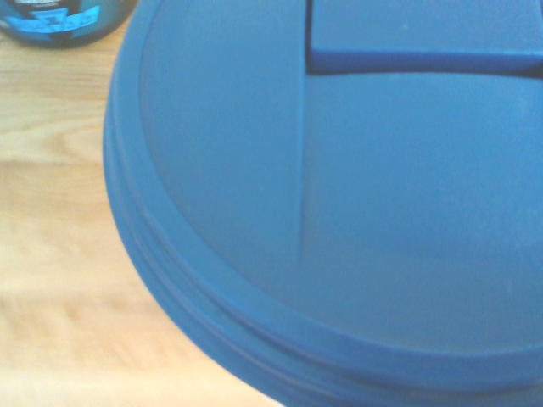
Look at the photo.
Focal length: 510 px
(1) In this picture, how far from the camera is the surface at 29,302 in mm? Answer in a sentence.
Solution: The surface at 29,302 has a depth from the camera of 329 mm.
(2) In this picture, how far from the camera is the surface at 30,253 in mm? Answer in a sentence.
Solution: The surface at 30,253 has a depth from the camera of 342 mm.
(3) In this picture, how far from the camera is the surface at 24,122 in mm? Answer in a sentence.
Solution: The surface at 24,122 has a depth from the camera of 381 mm.
